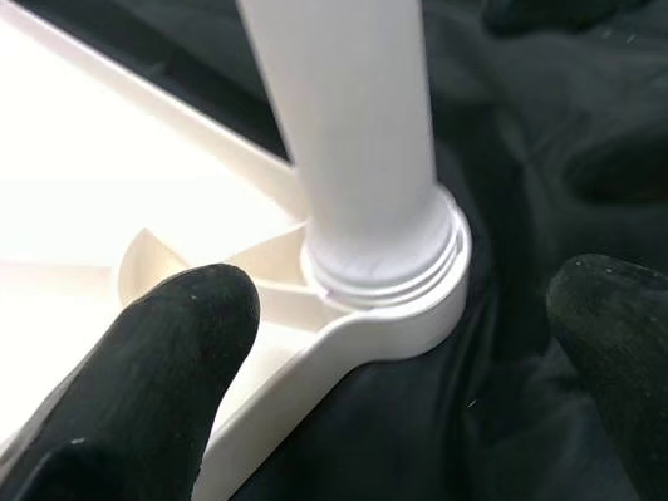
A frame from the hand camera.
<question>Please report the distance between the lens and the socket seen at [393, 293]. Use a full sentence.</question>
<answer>The socket seen at [393, 293] lies at roughly 16.2 cm from the camera.</answer>
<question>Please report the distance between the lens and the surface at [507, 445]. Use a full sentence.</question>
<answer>The surface at [507, 445] lies at roughly 14.8 cm from the camera.</answer>
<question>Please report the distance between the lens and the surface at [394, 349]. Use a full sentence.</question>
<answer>The surface at [394, 349] lies at roughly 17.2 cm from the camera.</answer>
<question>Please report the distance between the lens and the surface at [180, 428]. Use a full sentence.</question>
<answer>The surface at [180, 428] lies at roughly 6.6 cm from the camera.</answer>
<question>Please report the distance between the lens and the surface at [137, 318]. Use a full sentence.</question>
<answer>The surface at [137, 318] lies at roughly 7.4 cm from the camera.</answer>
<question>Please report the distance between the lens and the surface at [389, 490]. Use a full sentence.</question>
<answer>The surface at [389, 490] lies at roughly 14.9 cm from the camera.</answer>
